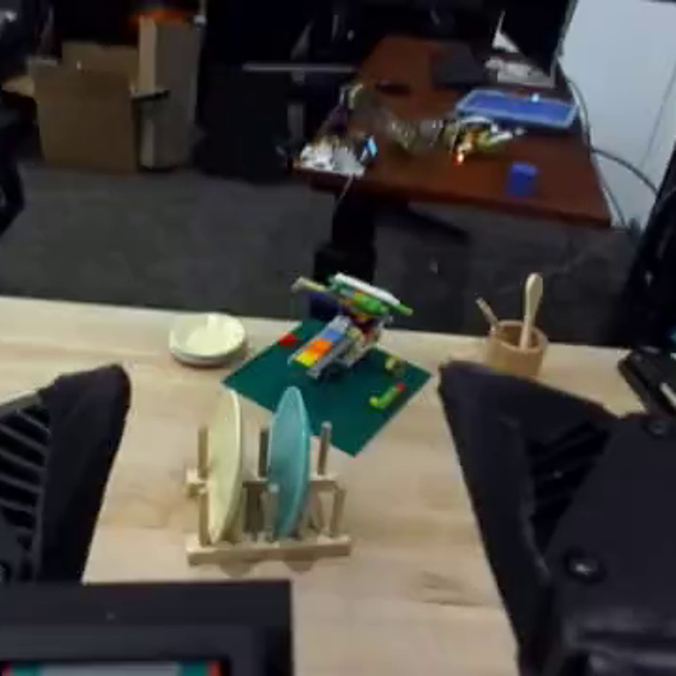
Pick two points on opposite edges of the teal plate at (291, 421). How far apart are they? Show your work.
Physical span: about 11.4 cm
Edges: (289, 387), (289, 536)
Span in the image = 536 - 387 = 149 px
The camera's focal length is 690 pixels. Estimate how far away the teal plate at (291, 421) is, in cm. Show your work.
Distance = focal length * physical span / span in the image = 690 * 11.4 / 149 = 52.8 cm
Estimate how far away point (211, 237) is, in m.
2.85
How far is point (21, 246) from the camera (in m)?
2.68
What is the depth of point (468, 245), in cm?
295.5
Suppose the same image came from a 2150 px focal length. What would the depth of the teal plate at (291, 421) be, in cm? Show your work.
Distance = focal length * physical span / span in the image = 2150 * 11.4 / 149 = 164.5 cm
